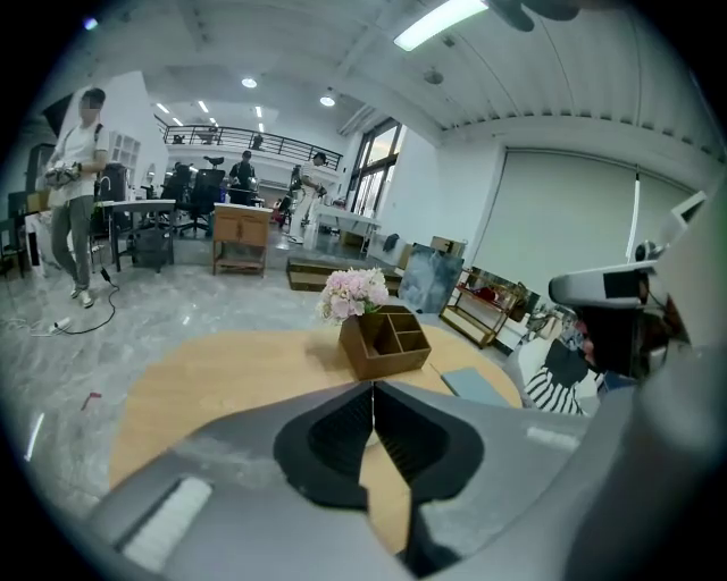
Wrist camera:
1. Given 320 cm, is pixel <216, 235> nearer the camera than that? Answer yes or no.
Yes
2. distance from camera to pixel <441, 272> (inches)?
Somewhere near 71.4 in.
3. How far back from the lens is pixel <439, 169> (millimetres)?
It's about 2192 mm away.
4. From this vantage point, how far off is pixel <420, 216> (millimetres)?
Maybe 2541 mm.
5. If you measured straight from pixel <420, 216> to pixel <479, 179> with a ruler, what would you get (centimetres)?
Best guess: 103.3 cm.
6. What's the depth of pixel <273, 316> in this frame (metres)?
Roughly 1.167 m from the viewpoint.
